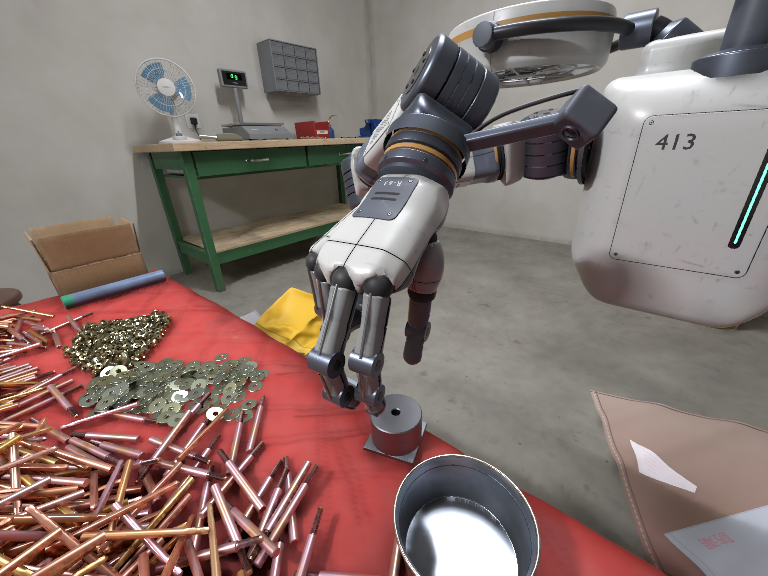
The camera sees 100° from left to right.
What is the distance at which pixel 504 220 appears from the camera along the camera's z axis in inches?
107.78

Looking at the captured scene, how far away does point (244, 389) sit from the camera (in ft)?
1.550

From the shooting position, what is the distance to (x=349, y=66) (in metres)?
2.880

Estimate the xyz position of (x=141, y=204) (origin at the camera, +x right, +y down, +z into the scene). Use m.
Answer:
(-1.472, -0.507, 1.971)

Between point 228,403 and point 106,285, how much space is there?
1.917 ft

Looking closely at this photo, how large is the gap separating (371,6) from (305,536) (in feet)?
12.207

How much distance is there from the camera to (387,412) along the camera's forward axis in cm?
37.2

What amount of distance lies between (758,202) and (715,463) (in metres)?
0.838

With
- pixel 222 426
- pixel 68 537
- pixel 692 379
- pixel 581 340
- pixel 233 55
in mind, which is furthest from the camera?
pixel 233 55

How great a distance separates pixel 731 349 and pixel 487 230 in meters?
1.833

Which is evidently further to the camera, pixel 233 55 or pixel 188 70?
pixel 233 55

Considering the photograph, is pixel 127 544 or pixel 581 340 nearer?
pixel 127 544

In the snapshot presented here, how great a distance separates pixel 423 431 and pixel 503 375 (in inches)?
33.98

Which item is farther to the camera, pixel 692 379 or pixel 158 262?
pixel 158 262

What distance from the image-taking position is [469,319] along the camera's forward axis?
151.5 cm

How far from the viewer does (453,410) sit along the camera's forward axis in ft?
3.322

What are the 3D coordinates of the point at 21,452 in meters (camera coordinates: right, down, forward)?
(-0.374, 0.170, 0.335)

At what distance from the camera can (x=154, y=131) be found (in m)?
1.934

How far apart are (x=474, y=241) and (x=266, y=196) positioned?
5.600 feet

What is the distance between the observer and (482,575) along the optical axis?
26.1 centimetres

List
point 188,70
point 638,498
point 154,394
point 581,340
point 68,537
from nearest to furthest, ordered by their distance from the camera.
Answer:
point 68,537 < point 154,394 < point 638,498 < point 581,340 < point 188,70

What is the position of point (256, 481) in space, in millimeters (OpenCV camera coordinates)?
(-135, 205, 344)

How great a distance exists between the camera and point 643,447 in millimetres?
862
